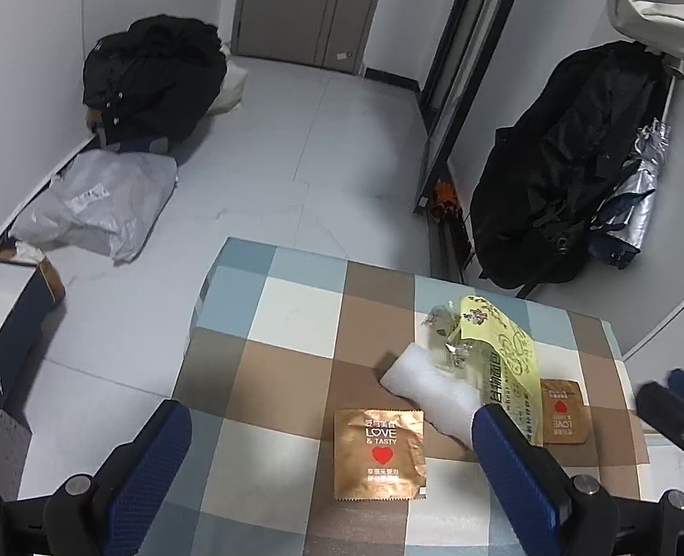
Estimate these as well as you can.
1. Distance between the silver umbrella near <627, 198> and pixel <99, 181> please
106.6 centimeters.
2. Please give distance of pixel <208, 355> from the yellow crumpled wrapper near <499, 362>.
20.9 centimeters.
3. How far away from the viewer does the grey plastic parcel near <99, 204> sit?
72.7 centimeters.
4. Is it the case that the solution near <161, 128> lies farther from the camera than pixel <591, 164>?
I can't tell, because I don't see any solution.
